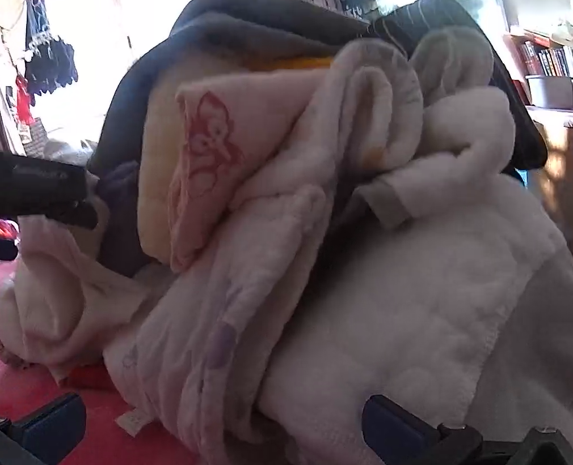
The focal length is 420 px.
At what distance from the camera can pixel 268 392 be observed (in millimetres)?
170

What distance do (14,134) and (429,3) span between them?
2191mm

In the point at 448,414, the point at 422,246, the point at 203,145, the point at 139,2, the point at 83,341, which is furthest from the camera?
the point at 139,2

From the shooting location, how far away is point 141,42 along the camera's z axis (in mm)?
3103

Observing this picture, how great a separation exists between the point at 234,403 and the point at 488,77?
0.21 metres

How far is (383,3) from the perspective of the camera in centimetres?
165.2

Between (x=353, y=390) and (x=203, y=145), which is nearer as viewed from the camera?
(x=353, y=390)

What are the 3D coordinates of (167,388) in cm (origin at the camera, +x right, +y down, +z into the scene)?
(-6.5, 8.5, 21.4)

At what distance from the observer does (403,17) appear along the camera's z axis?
240 mm

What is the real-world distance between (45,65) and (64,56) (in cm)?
12.9

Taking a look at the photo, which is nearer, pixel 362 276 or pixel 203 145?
pixel 362 276

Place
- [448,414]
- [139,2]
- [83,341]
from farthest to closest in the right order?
[139,2]
[83,341]
[448,414]

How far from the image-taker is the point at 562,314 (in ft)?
0.47

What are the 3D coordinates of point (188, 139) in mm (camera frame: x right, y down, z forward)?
(-47, -47, 202)

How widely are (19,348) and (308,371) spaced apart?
0.979ft

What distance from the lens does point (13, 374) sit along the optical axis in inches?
13.35

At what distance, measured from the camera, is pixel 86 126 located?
10.156 feet

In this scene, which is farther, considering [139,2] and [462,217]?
[139,2]

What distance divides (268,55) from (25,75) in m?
2.49

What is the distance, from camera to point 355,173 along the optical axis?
17.9 cm

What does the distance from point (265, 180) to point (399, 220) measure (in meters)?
0.07

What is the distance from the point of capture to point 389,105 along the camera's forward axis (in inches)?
7.15

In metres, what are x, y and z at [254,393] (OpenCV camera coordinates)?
(-0.013, 0.069, 0.172)
